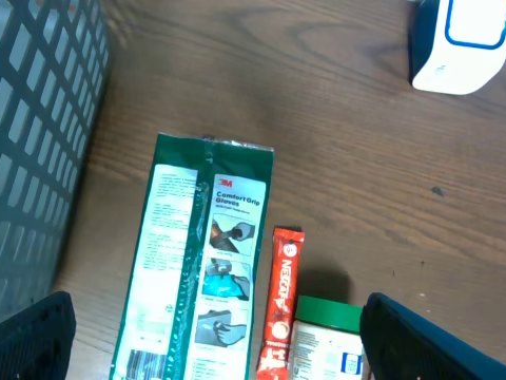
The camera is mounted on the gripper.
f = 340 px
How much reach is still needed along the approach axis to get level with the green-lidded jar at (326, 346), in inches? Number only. 5.4
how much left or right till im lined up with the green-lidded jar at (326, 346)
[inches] 3.9 right
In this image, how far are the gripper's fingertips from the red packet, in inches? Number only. 11.7
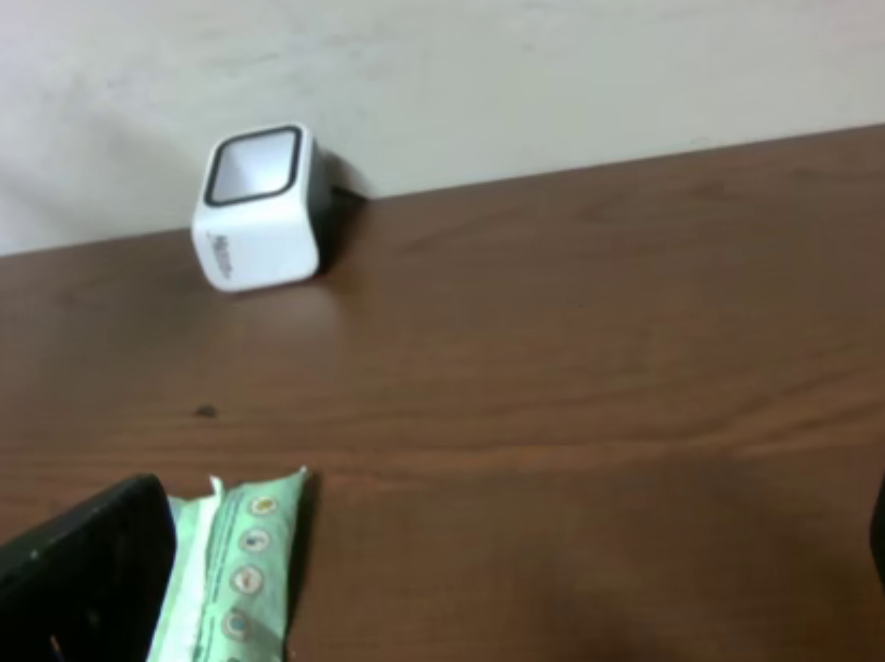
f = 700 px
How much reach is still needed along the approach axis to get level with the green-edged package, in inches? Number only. 4.1
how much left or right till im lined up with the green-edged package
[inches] 4.2 left
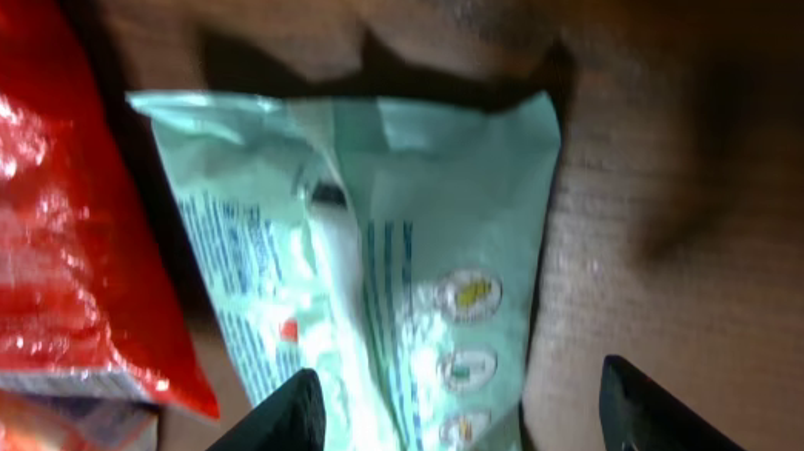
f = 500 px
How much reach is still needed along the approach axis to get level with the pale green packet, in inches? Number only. 0.5
